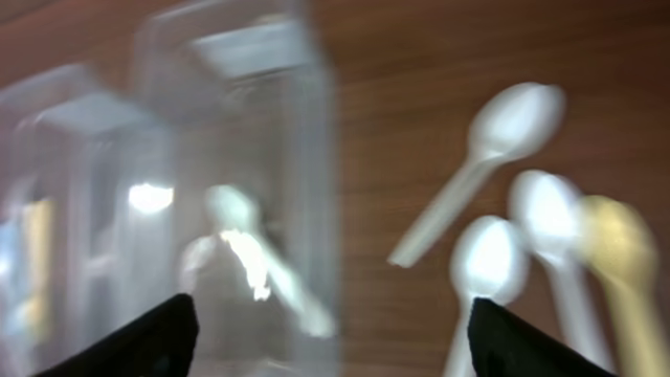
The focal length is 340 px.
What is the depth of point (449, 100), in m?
0.277
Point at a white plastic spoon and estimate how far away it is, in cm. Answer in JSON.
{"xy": [545, 197], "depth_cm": 24.1}
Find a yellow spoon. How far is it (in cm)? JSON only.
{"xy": [618, 250], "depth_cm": 22.4}
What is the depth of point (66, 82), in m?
0.292
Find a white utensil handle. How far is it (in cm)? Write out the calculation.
Pixel: (445, 207)
Edge pixels: (398, 264), (482, 161)
Size in pixels = √((482 − 398)² + (264 − 161)²) = 133 px
True size ≈ 10.3 cm
Depth = focal length × true size / size in pixels = 340 × 10.3 / 133 = 26.3 cm
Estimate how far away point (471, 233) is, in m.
0.253
